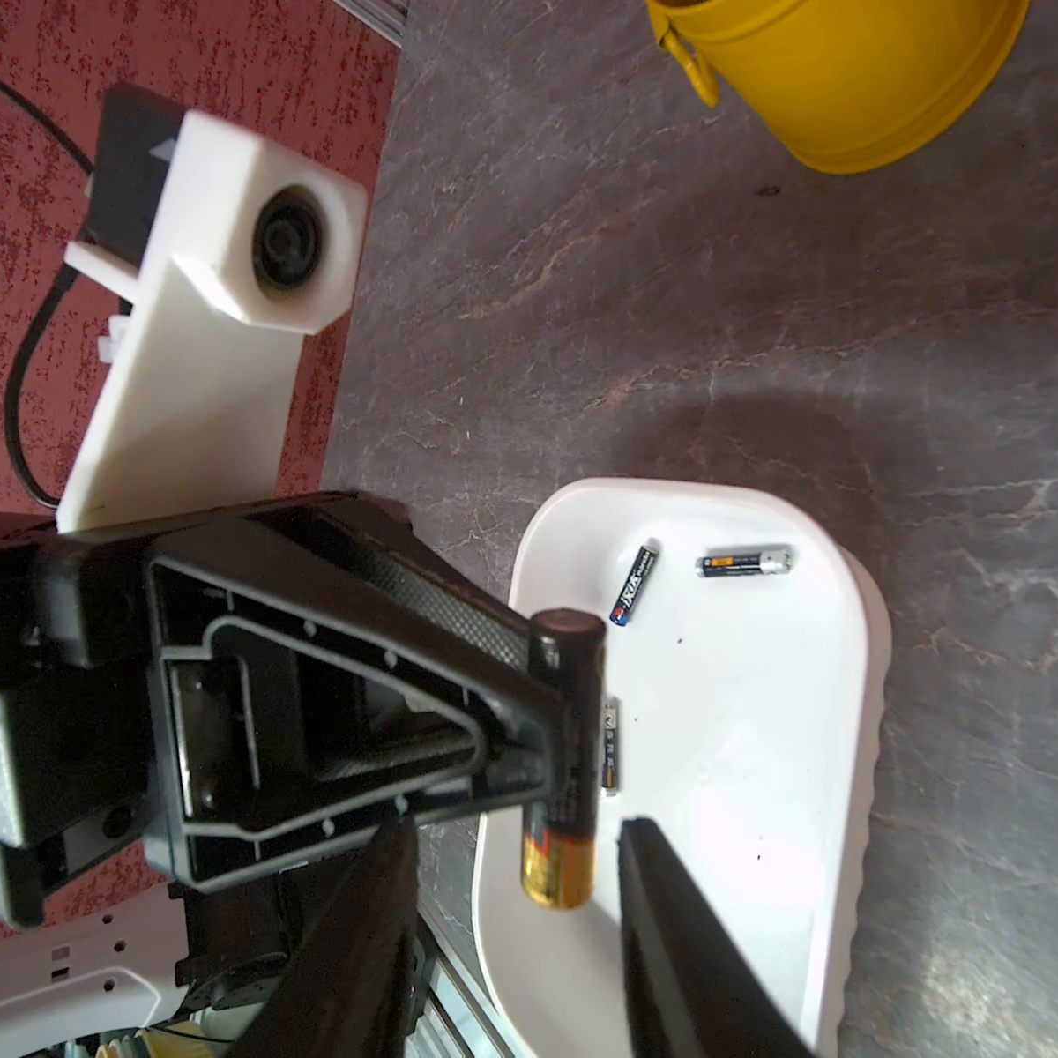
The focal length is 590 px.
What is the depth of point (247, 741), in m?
0.12
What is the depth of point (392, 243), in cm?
57.8
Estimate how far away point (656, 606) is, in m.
0.31
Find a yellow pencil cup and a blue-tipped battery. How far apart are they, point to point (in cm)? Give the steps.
Yellow pencil cup: pixel (855, 75), depth ~ 20.9 cm
Blue-tipped battery: pixel (650, 548), depth ~ 31.2 cm
Difference across the image ~ 16.8 cm
Depth difference = 31.2 - 20.9 = 10.3 cm
Straight-line distance = sqrt(difference across the image**2 + depth difference**2) = sqrt(16.8**2 + 10.3**2) = 19.7 cm
